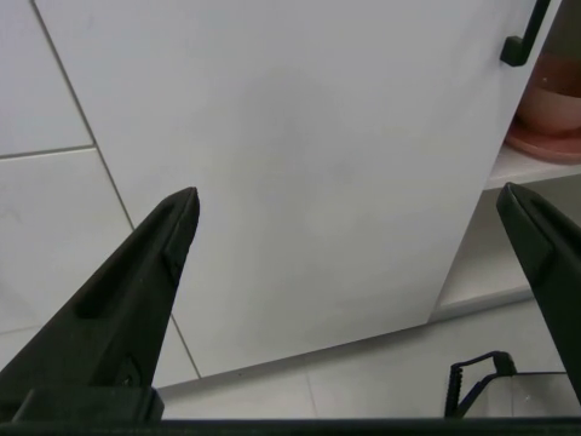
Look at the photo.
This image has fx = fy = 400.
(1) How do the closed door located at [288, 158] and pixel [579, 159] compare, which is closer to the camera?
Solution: the closed door located at [288, 158]
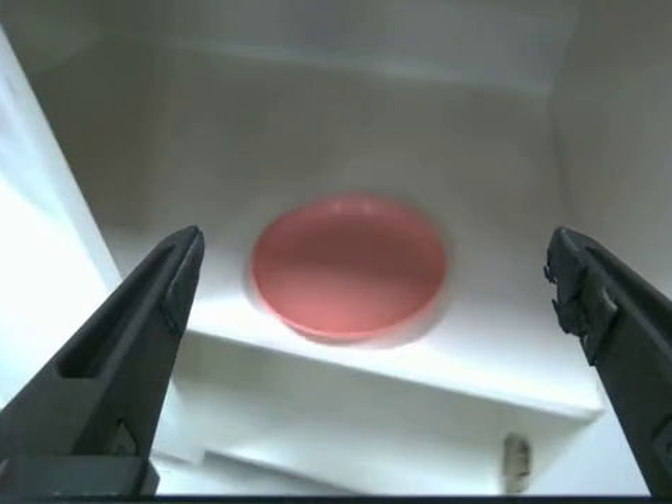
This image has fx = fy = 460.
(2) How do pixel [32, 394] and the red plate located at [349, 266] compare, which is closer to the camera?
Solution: pixel [32, 394]
